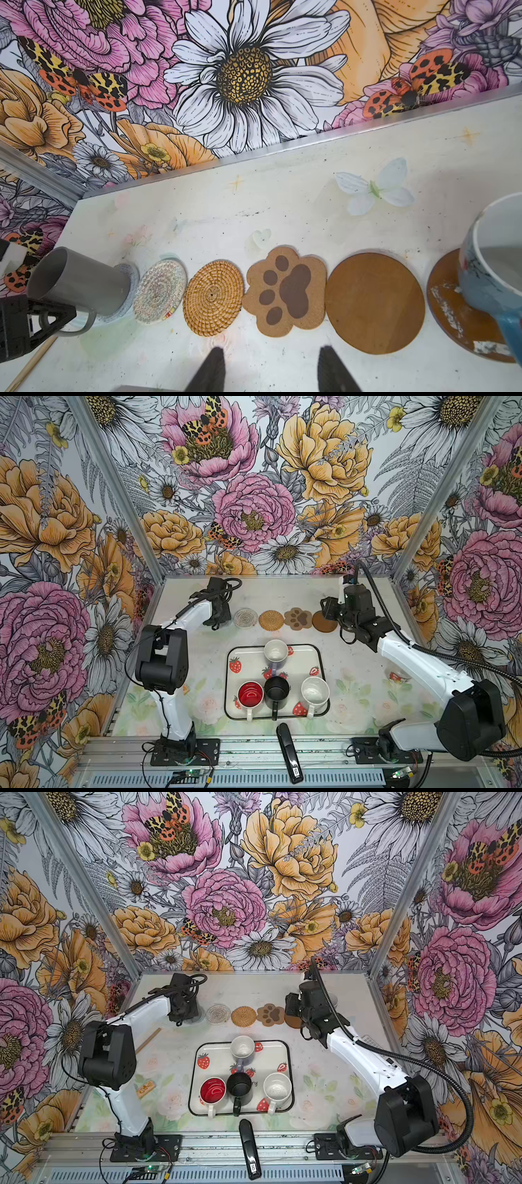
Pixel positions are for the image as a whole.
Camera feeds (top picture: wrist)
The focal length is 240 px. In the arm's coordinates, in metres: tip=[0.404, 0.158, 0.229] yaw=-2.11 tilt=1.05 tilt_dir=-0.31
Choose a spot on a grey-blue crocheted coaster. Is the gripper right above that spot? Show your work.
Grey-blue crocheted coaster: pixel (132, 273)
Where the gripper would land: (339, 369)
Offset right in the image ≈ -0.364 m
Offset up in the image ≈ 0.156 m
Image right, in the arm's axes = (cos(yaw), sin(yaw)) = (cos(-2.11), sin(-2.11)) = (-0.513, -0.858)
Image up, in the arm's axes = (-sin(yaw), cos(yaw)) = (0.858, -0.513)
Move = offset right * image right + offset up * image up = -0.364 * (-0.513, -0.858) + 0.156 * (0.858, -0.513) = (0.321, 0.232) m
Target = tip + move = (0.404, 0.158) + (0.321, 0.232) = (0.725, 0.390) m
Length of the move = sqrt(0.321^2 + 0.232^2) = 0.396 m
Lined up (within 0.02 m)? 0.396 >= 0.02, so no
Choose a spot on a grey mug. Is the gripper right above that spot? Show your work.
Grey mug: pixel (82, 282)
Where the gripper would land: (339, 369)
Offset right in the image ≈ -0.358 m
Offset up in the image ≈ 0.115 m
Image right, in the arm's axes = (cos(yaw), sin(yaw)) = (cos(-2.11), sin(-2.11)) = (-0.513, -0.858)
Image up, in the arm's axes = (-sin(yaw), cos(yaw)) = (0.858, -0.513)
Move = offset right * image right + offset up * image up = -0.358 * (-0.513, -0.858) + 0.115 * (0.858, -0.513) = (0.282, 0.248) m
Target = tip + move = (0.404, 0.158) + (0.282, 0.248) = (0.686, 0.406) m
Length of the move = sqrt(0.282^2 + 0.248^2) = 0.376 m
Lined up (within 0.02 m)? 0.376 >= 0.02, so no
